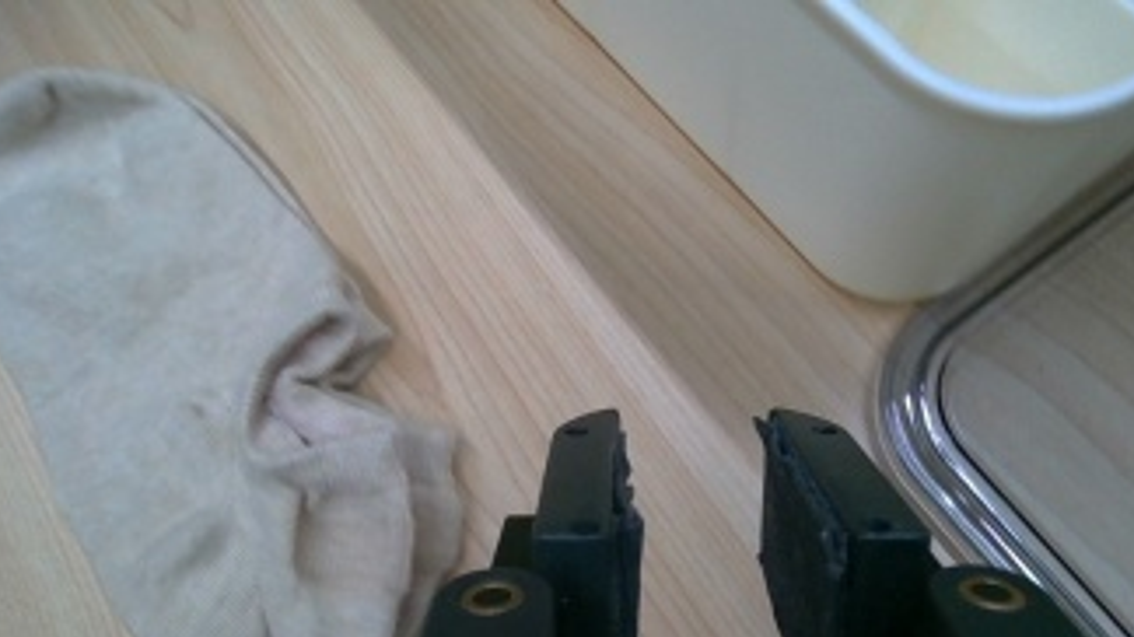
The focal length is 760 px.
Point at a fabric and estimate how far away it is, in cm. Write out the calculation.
Pixel: (260, 498)
Edges: (50, 469), (351, 284)
Size in the image = √((351 − 50)² + (469 − 284)²) = 353 px
Physical size ≈ 8.5 cm
Distance from the camera = focal length × physical size ÷ size in the image = 760 × 8.5 ÷ 353 = 18.3 cm
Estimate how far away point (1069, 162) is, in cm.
13.2
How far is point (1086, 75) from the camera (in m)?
0.200
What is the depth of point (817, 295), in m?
0.186
